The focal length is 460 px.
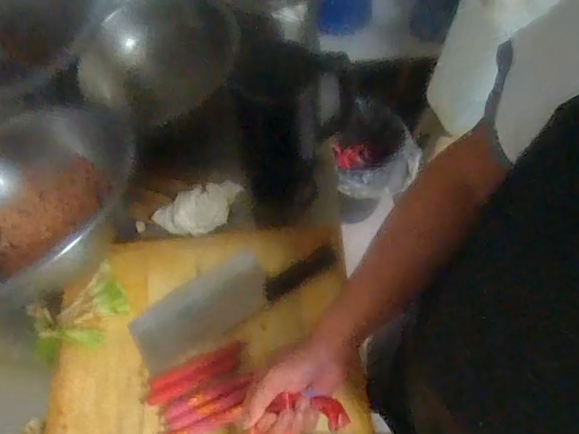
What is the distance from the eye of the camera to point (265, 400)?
0.50 meters

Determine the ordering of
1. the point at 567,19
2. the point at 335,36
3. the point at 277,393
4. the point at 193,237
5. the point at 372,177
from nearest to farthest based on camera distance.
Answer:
the point at 567,19 < the point at 277,393 < the point at 193,237 < the point at 372,177 < the point at 335,36

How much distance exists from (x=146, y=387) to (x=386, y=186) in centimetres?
99.4

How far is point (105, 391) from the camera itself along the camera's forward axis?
2.109ft

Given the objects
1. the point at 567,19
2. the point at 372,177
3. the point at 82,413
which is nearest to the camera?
the point at 567,19

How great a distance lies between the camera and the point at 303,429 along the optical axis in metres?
0.50

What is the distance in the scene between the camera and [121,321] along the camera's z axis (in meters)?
0.68

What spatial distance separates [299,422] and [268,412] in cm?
3.6

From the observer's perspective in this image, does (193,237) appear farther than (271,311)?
Yes

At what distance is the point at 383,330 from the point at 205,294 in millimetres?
326

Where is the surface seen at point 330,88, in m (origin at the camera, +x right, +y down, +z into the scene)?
(0.093, -0.294, 1.037)

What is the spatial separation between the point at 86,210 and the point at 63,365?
0.27 meters

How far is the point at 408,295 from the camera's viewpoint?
0.47 metres

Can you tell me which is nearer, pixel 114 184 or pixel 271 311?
pixel 271 311

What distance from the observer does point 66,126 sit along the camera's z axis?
0.87m

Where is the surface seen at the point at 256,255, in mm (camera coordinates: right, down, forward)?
(-55, 63, 746)

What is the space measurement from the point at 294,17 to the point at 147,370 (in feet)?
2.53

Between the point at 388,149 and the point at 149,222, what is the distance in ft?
3.56

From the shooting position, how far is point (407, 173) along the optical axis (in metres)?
1.45

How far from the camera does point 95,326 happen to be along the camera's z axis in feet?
2.25

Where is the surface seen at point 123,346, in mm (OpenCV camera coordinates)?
(-242, 189, 665)

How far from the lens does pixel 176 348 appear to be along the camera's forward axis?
67.1cm

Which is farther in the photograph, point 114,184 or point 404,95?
point 404,95
